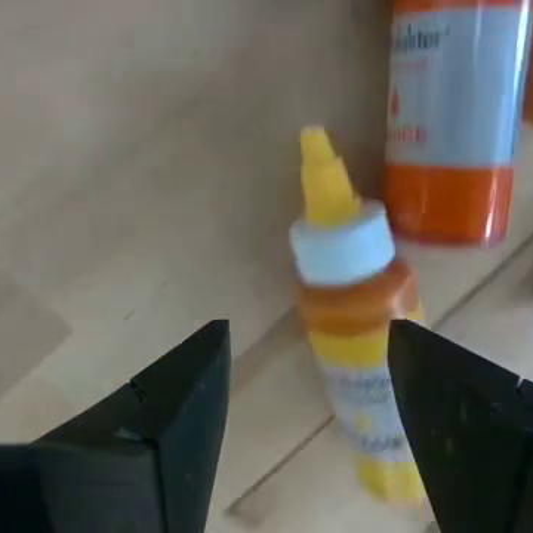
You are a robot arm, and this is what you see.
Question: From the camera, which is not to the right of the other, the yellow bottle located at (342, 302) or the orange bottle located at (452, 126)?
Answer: the yellow bottle

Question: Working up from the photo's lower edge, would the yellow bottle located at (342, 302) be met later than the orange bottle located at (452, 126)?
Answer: no

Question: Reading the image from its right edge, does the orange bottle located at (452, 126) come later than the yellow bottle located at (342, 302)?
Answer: no

